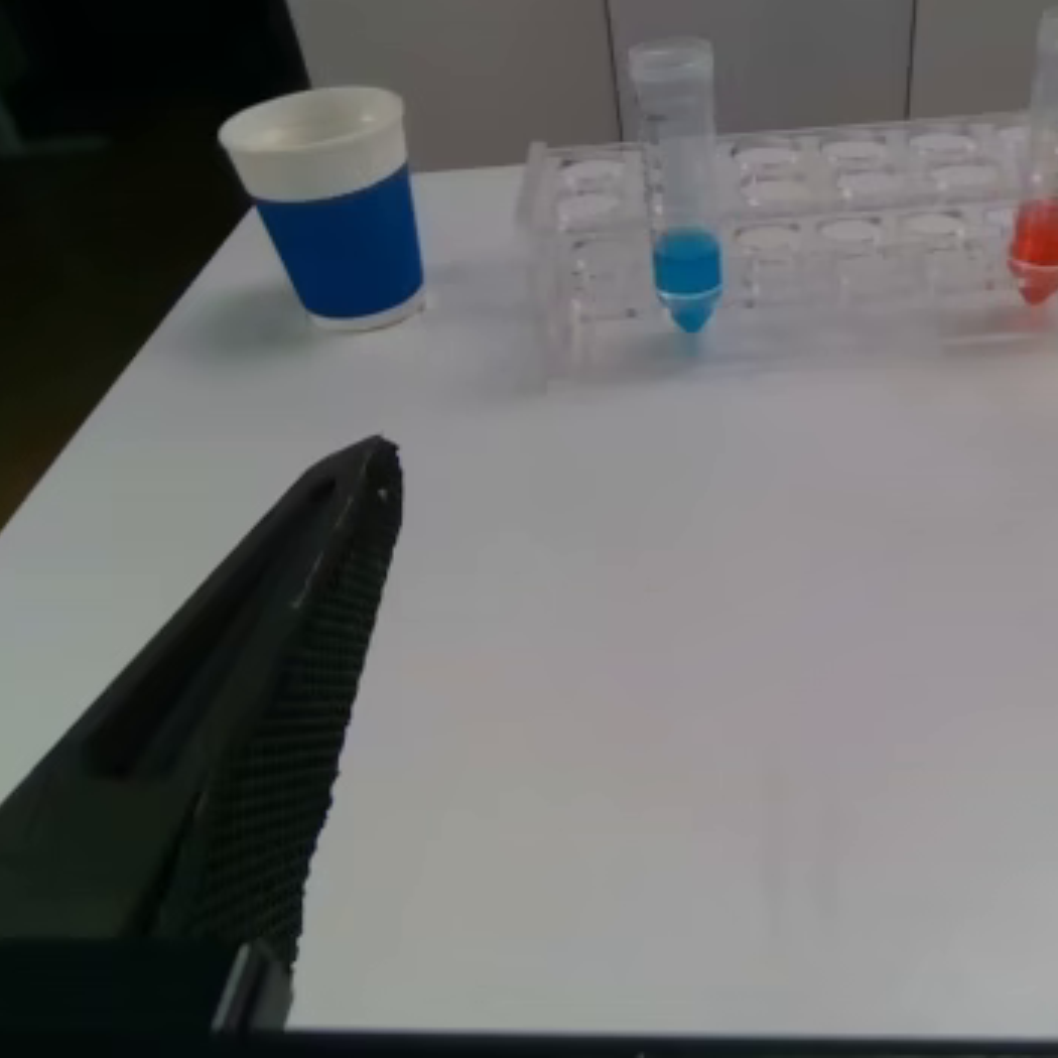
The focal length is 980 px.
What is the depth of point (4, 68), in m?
2.90
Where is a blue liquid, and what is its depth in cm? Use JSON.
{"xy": [687, 273], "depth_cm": 39.5}
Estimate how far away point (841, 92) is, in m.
1.32
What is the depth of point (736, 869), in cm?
24.3
